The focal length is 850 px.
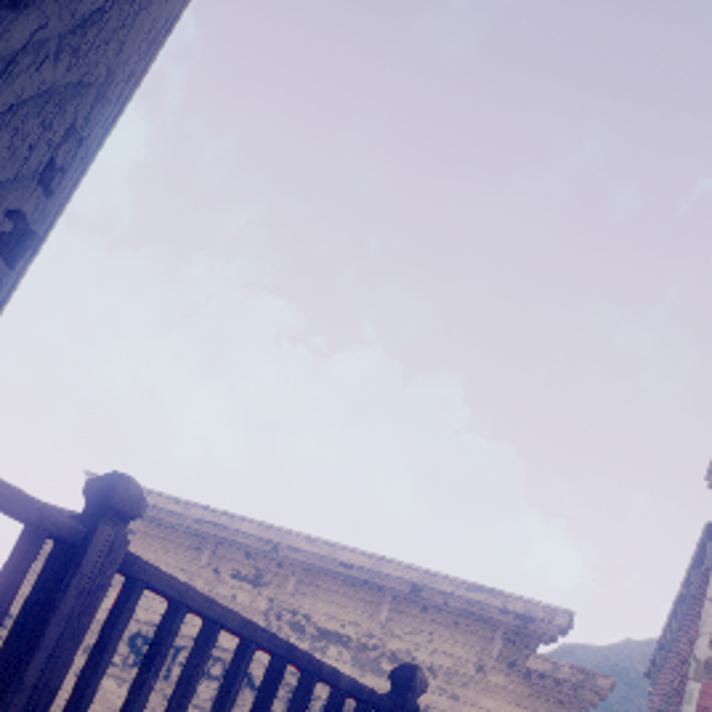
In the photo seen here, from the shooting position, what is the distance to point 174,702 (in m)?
2.73

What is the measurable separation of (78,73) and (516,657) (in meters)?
12.9

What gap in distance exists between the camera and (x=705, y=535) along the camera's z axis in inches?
538

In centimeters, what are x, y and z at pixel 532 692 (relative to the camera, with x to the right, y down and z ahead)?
(272, 518, 1238)

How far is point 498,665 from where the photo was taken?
41.7 ft

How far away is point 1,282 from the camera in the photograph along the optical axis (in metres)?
1.14

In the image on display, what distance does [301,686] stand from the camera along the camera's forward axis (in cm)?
322

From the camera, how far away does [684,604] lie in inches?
666

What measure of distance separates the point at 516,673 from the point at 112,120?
1278 cm

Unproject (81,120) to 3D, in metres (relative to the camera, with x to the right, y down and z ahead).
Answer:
(-0.38, -0.32, 1.24)

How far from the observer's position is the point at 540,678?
1228 centimetres

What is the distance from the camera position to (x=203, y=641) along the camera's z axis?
9.25 ft

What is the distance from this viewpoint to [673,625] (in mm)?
17649

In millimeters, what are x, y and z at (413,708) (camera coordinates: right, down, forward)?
(264, 1615, 3694)

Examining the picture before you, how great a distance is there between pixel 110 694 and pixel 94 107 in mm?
14464
